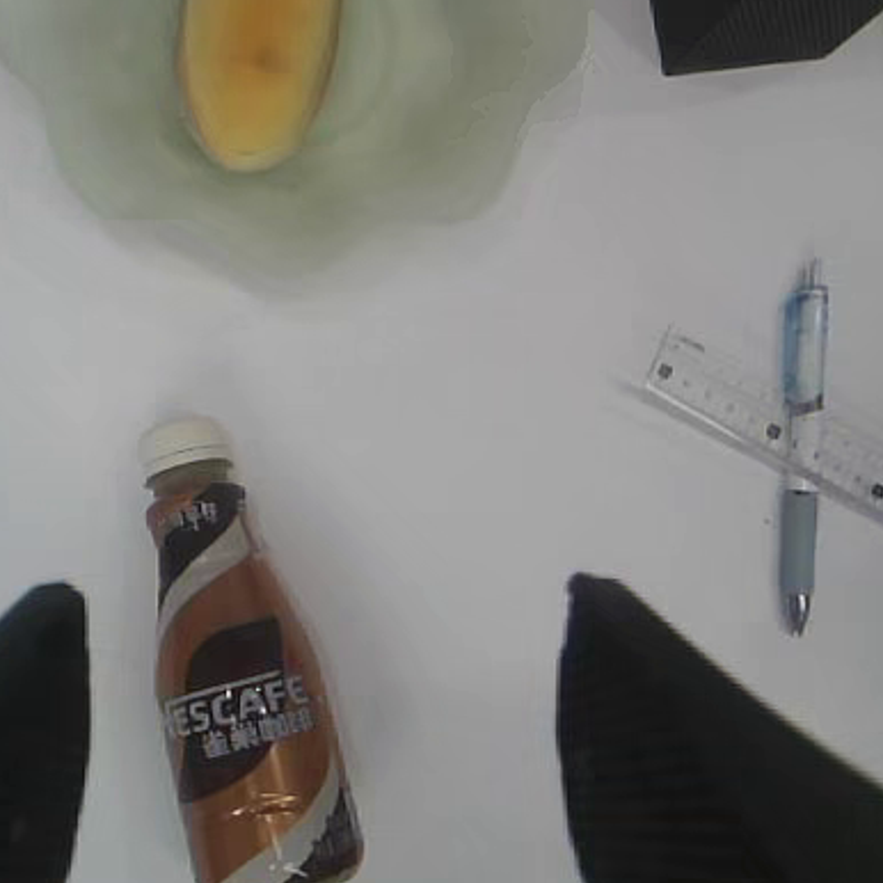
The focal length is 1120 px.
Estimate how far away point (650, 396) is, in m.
0.453
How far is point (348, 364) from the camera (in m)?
0.447
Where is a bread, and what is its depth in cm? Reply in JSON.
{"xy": [259, 14], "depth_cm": 39.7}
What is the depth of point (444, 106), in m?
0.456
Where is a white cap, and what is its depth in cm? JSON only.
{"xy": [193, 438], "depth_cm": 41.0}
